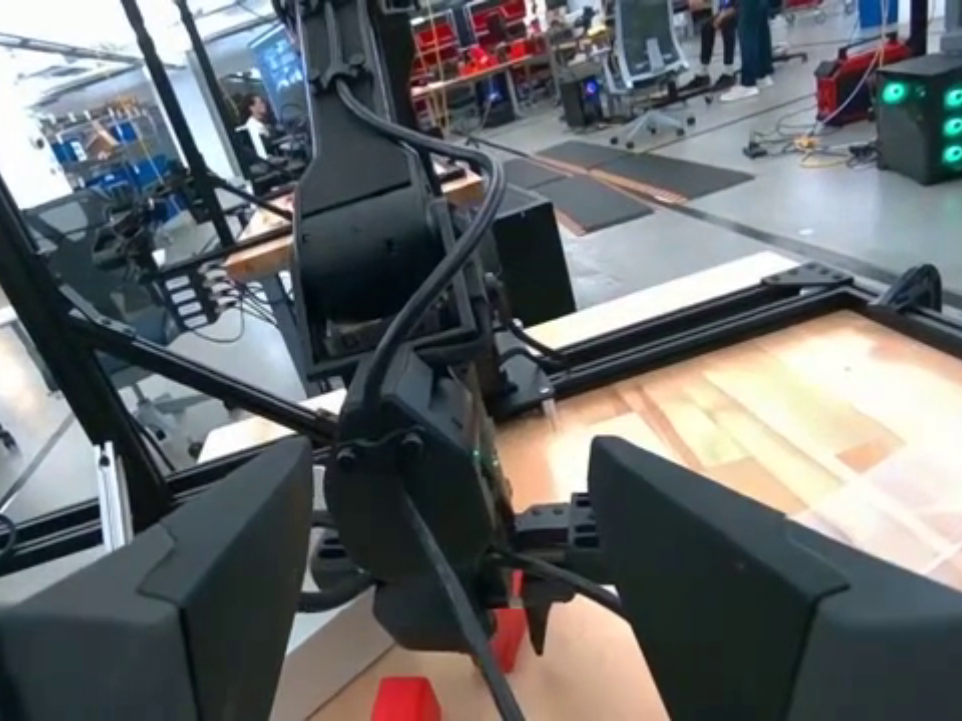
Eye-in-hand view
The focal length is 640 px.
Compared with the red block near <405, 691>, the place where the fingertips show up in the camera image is higher.
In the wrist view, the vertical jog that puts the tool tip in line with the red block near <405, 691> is 0.249 m down.
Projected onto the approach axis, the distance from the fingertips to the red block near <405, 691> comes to 0.175 m.
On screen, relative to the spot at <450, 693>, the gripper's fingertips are higher.
